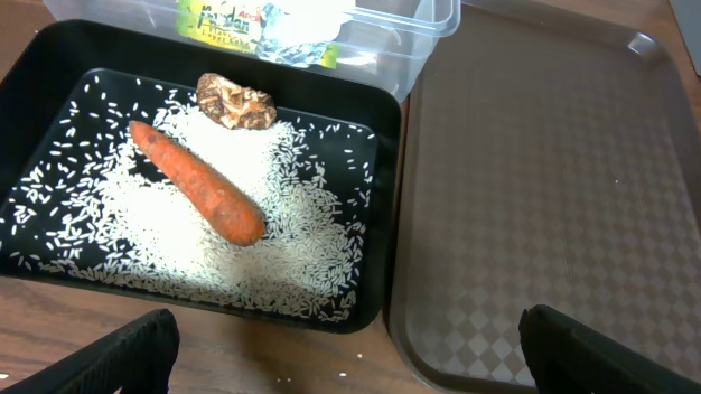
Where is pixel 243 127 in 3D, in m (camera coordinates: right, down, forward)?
(-0.086, -0.056, 0.291)

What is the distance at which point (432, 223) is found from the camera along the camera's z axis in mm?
287

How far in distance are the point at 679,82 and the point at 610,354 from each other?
47.9cm

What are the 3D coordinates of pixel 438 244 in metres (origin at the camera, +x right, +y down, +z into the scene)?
(0.068, 0.037, 0.281)

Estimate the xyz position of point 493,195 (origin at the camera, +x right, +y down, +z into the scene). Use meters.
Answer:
(0.120, -0.001, 0.307)

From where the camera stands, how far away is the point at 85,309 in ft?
0.74

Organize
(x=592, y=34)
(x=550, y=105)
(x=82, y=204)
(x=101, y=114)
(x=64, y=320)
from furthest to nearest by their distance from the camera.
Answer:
(x=592, y=34) > (x=550, y=105) > (x=101, y=114) > (x=82, y=204) > (x=64, y=320)

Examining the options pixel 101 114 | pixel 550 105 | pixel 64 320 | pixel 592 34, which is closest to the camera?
pixel 64 320

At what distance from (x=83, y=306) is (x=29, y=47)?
0.18m

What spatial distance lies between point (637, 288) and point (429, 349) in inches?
7.41

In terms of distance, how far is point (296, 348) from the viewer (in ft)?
0.78

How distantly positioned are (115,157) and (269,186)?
0.376 ft

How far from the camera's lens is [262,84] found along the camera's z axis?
11.53 inches

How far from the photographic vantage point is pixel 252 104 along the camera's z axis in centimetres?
28.7

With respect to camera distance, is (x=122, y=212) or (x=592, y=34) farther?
(x=592, y=34)

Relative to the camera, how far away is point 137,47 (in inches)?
10.92

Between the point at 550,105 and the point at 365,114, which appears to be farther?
the point at 550,105

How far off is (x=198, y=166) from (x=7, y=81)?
0.13m

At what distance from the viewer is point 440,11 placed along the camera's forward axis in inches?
10.85

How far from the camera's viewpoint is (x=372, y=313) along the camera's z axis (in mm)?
227

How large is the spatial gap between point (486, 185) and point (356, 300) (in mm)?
150

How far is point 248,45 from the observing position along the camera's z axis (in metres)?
0.28

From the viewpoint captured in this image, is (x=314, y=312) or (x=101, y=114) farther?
(x=101, y=114)
